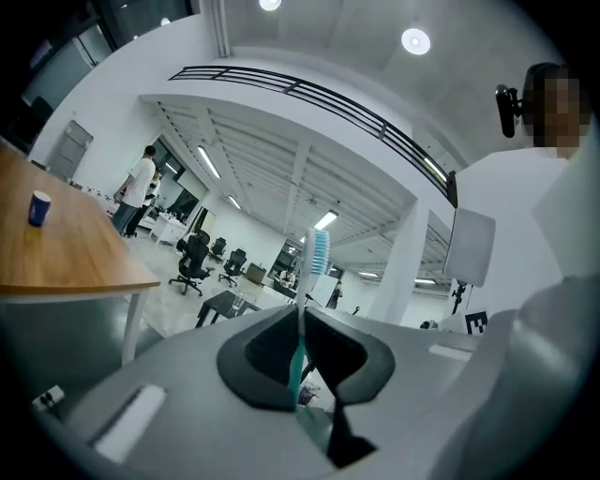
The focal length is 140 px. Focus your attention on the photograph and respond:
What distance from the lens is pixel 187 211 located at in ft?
16.021

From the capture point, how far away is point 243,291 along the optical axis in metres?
4.179

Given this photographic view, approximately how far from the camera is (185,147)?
3359 mm

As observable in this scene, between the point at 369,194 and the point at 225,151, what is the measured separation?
3.261m

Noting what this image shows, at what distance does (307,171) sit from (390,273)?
6.573 feet

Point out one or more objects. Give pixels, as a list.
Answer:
- toothbrush [317,255]

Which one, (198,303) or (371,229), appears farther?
(371,229)

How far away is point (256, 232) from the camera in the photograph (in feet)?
20.110

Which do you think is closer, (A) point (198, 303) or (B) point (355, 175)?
(B) point (355, 175)

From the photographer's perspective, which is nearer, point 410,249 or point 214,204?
point 410,249

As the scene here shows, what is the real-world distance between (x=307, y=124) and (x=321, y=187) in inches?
51.87

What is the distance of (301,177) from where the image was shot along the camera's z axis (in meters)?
2.407

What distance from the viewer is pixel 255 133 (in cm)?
195.7

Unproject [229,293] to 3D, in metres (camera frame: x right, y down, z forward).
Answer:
(-0.716, 0.574, 1.310)

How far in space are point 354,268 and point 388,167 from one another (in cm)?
481.3

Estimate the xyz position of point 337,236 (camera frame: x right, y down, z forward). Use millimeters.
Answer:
(1236, -41, 4418)

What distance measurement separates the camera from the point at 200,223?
5.562m

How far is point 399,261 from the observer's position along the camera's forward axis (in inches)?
46.81
